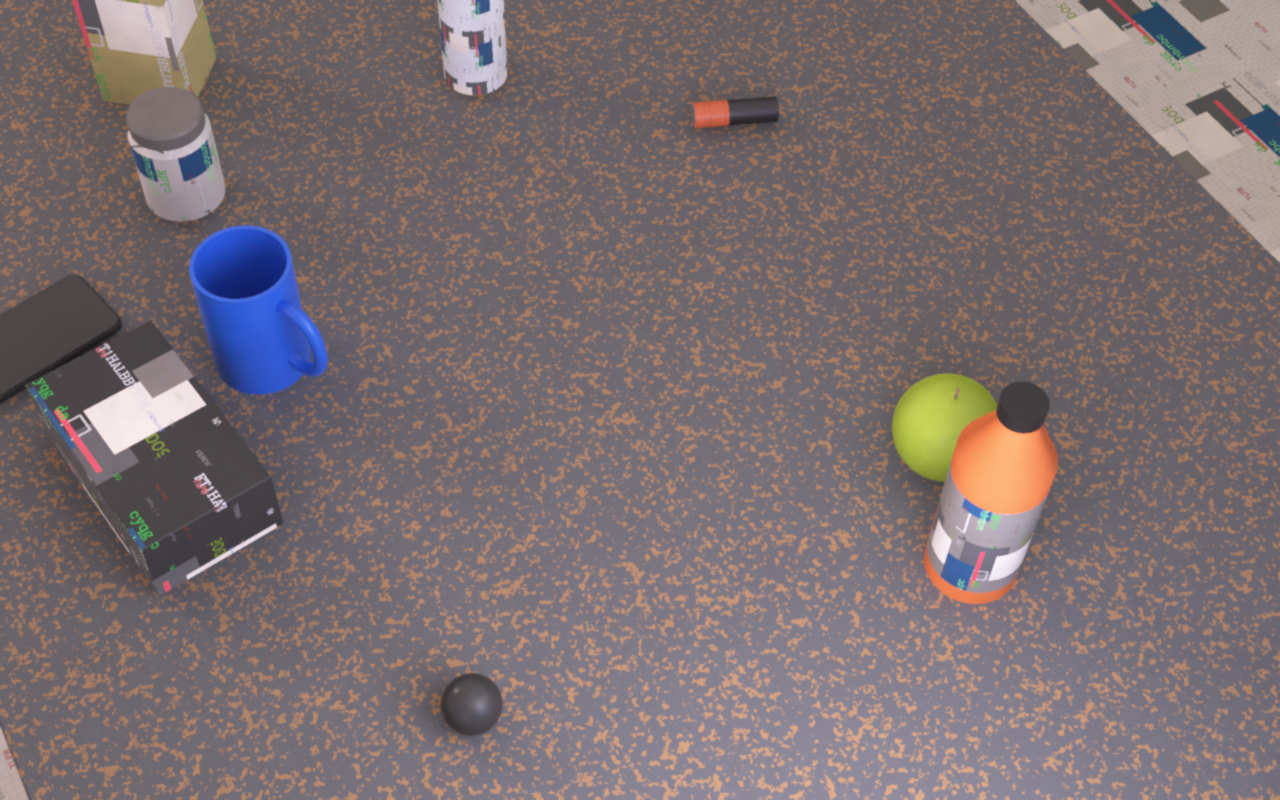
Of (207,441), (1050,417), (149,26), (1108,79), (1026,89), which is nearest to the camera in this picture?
(207,441)

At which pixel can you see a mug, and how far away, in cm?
(260,324), 123.5 cm

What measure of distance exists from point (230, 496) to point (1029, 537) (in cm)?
52.7

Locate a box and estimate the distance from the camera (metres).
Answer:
(156, 456), 1.191 metres

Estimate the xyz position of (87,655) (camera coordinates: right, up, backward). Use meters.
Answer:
(-0.364, -0.169, -1.168)

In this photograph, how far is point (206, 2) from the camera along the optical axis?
5.071 ft

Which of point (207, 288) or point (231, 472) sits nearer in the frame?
point (231, 472)

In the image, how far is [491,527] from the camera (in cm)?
123.4

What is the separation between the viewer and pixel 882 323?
1.35 m

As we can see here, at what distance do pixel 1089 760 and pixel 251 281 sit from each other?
0.68m

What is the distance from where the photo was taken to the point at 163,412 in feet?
3.98

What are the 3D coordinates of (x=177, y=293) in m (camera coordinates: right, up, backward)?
(-0.353, 0.081, -1.352)

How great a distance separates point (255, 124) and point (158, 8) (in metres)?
0.13

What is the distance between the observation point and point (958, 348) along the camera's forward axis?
1.34 metres

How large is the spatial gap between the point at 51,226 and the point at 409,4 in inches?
14.60

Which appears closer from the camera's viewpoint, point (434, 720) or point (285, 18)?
point (434, 720)

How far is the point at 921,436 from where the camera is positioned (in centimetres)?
121.9

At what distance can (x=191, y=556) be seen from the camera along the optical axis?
118.8cm

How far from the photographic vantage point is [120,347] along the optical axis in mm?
1245
